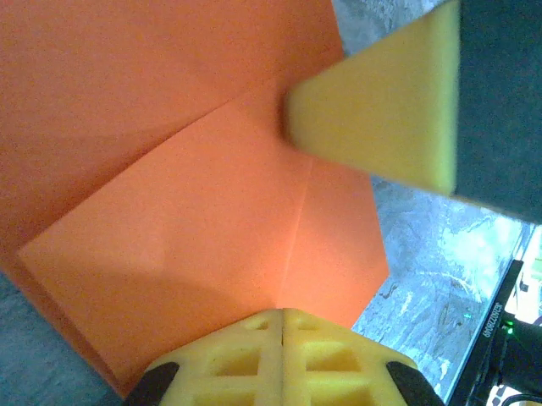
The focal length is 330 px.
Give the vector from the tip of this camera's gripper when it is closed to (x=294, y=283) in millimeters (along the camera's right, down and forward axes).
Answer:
(4, -11, 5)

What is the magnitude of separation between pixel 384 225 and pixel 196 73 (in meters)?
0.098

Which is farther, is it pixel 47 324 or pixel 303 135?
pixel 303 135

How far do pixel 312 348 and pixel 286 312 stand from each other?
1.7cm

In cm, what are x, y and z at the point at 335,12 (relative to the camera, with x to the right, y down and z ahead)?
(1.8, -5.6, 9.6)

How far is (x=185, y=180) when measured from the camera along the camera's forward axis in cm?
6.8

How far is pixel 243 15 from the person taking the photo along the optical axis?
0.074 meters

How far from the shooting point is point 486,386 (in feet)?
0.928

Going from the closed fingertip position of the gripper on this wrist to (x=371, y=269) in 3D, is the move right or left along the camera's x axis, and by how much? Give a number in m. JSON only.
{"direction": "right", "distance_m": 0.037}

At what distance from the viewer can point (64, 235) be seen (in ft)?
0.176

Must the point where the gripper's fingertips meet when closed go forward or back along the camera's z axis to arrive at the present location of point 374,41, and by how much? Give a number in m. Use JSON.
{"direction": "forward", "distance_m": 0.020}

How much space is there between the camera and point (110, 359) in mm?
61

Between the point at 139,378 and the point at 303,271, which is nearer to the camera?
the point at 139,378

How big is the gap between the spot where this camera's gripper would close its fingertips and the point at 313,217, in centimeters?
3.3

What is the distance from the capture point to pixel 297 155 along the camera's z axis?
91 mm

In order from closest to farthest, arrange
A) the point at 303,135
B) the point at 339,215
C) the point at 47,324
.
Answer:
the point at 47,324 < the point at 303,135 < the point at 339,215

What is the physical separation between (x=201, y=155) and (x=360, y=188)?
6.5 centimetres

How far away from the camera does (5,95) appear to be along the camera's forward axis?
0.153 ft

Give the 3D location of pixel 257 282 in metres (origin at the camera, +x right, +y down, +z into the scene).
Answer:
(-0.004, 0.021, 0.086)

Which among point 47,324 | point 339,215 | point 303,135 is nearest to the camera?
point 47,324

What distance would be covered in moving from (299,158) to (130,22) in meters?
0.051

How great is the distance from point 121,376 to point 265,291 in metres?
0.039

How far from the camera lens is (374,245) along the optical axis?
0.130m

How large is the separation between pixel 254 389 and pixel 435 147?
5.4 centimetres

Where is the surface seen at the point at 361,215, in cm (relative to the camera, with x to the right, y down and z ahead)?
(3.1, 0.4, 11.9)

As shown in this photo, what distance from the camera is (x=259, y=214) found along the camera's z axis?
0.084 meters

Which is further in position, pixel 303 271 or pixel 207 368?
pixel 303 271
